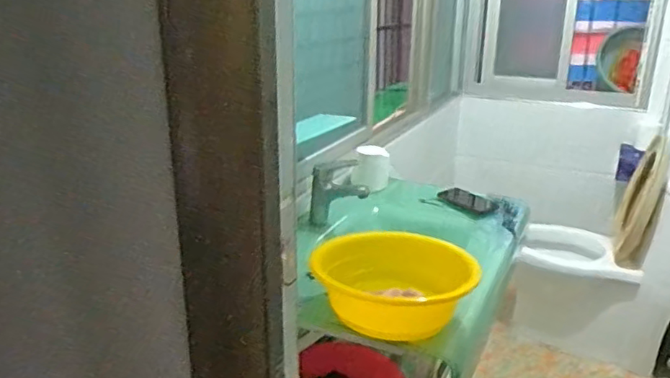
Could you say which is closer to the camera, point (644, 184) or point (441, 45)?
point (644, 184)

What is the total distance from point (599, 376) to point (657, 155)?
0.822 m

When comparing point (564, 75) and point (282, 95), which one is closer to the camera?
point (282, 95)

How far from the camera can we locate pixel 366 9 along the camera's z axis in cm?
161.3

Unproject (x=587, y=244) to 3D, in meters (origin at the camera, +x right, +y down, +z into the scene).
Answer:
(0.977, 0.216, 2.230)

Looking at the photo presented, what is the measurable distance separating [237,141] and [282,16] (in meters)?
0.109

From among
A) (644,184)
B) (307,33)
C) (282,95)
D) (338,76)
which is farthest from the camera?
(644,184)

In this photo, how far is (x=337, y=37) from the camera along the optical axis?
146.6 cm

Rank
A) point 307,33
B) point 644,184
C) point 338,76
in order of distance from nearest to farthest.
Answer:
point 307,33 < point 338,76 < point 644,184

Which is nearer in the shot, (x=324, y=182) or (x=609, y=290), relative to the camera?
(x=324, y=182)

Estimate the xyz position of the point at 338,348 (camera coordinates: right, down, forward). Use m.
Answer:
(0.007, 0.368, 1.329)

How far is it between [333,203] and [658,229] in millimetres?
1328

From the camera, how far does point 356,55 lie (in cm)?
157.8

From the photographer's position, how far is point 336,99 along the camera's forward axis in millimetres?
1530

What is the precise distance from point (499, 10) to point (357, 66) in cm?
132.7

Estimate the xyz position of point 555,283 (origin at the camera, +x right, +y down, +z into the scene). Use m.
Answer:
(0.888, 0.378, 2.318)

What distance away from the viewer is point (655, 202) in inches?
78.10

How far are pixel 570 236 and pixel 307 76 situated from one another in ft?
4.582

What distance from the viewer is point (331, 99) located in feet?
4.927

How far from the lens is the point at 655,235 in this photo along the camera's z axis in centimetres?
204.8

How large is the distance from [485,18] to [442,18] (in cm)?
21.7

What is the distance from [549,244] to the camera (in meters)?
2.264

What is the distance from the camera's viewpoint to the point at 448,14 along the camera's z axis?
8.551 ft
